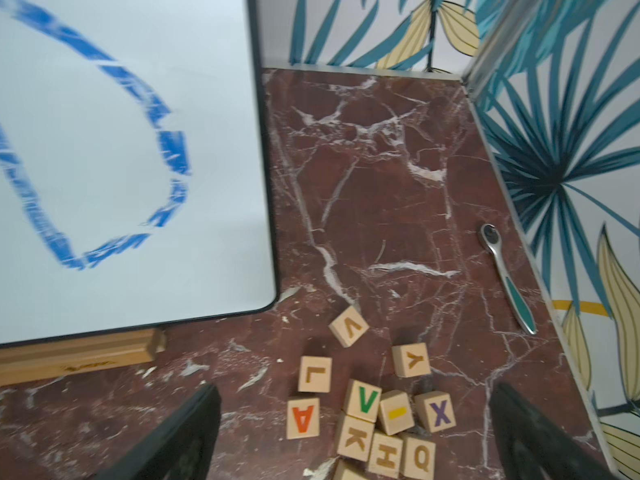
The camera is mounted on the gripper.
**Question:** Would the cube located at column 394, row 414 make it through a 2cm-wide passage? Return a boolean.
**Answer:** False

